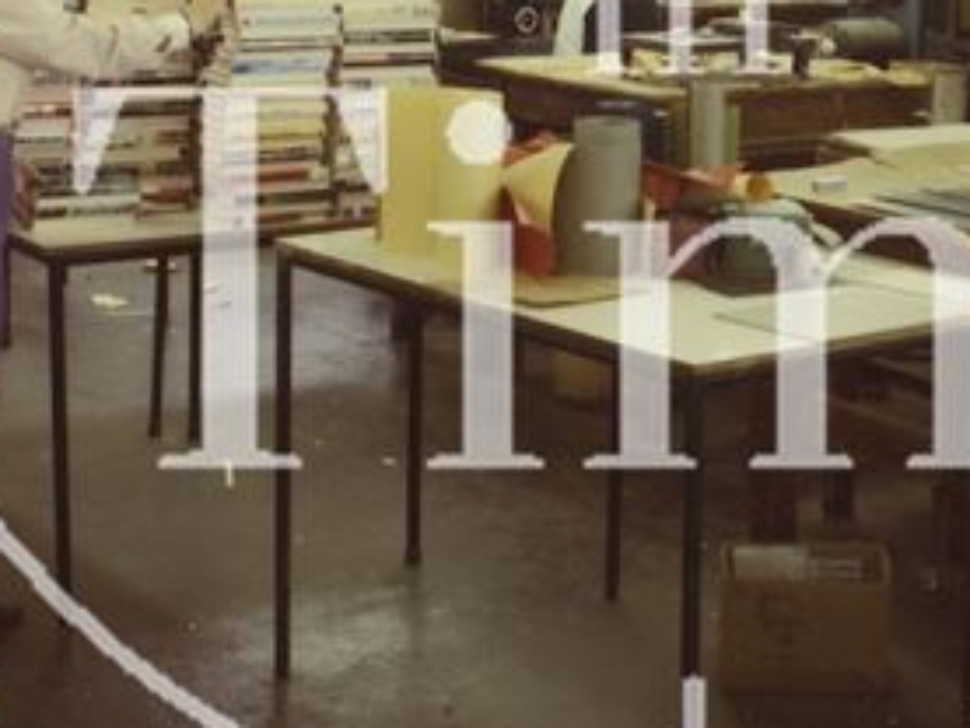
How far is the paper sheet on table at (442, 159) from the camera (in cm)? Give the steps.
Edge pixels: (428, 83), (429, 257)
Physical size ≈ 29.3 cm
Size in the image = √((429 − 428)² + (257 − 83)²) = 174 px
Focal length ≈ 2180 px
Distance = focal length × physical size / size in the image = 2180 × 29.3 / 174 = 367.1 cm
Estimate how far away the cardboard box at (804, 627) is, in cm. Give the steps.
Edge pixels: (715, 618), (893, 618)
Physical size ≈ 30.8 cm
Size in the image = 893 − 715 = 178 px
Distance = focal length × physical size / size in the image = 2180 × 30.8 / 178 = 377.2 cm
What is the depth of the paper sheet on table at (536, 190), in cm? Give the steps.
Edge pixels: (549, 141), (528, 227)
Physical size ≈ 14.2 cm
Size in the image = √((549 − 528)² + (227 − 141)²) = 89 px
Distance = focal length × physical size / size in the image = 2180 × 14.2 / 89 = 347.8 cm
